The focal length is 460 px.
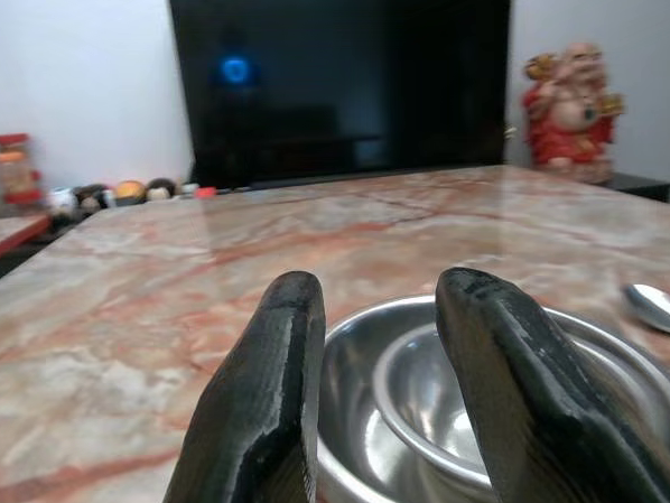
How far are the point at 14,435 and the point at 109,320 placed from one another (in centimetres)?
13.3

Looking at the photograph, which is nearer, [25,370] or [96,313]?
[25,370]

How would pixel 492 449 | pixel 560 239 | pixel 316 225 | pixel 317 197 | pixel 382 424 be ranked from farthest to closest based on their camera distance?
1. pixel 317 197
2. pixel 316 225
3. pixel 560 239
4. pixel 382 424
5. pixel 492 449

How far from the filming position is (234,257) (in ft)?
1.637

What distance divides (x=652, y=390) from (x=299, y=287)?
173 millimetres

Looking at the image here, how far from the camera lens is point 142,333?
349mm

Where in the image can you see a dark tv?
(338,80)

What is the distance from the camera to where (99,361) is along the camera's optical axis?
1.029 ft

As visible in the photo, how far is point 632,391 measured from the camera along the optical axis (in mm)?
188

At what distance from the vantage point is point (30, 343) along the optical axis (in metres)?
0.348

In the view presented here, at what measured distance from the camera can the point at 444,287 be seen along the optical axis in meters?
0.097

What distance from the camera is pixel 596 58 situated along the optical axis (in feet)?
4.266

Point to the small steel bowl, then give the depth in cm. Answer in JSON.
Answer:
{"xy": [450, 409], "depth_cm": 20.6}

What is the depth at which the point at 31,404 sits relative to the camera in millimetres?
273

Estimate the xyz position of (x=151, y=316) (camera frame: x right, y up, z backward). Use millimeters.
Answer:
(-152, -54, -375)

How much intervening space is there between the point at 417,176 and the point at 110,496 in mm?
741

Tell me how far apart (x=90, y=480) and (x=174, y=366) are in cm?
9.2

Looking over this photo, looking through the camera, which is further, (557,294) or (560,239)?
(560,239)

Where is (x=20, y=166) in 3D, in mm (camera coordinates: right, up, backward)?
(-862, 234, -1236)
